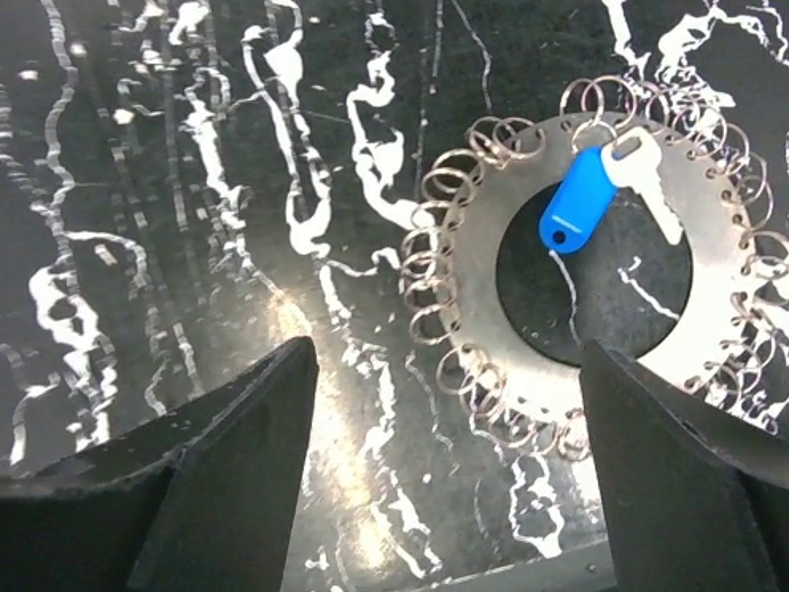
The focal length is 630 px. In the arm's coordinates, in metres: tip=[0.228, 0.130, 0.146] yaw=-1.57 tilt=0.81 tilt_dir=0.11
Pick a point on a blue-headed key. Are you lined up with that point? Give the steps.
Blue-headed key: pixel (581, 202)
Spot straight below the gripper: (487, 297)
Gap right in the image ≈ 0.040 m
Gap up in the image ≈ 0.042 m
Image right, in the arm's axes = (cos(yaw), sin(yaw)) = (cos(-1.57), sin(-1.57)) = (0.001, -1.000)
Image up, in the arm's axes = (-sin(yaw), cos(yaw)) = (1.000, 0.001)
Move = gap right * image right + gap up * image up = 0.040 * (0.001, -1.000) + 0.042 * (1.000, 0.001) = (0.042, -0.040) m
Goal = tip + move = (0.228, 0.130) + (0.042, -0.040) = (0.270, 0.090) m
Distance to move = sqrt(0.042^2 + (-0.040)^2) = 0.058 m
Lined up (within 0.02 m)? 0.058 >= 0.02, so no
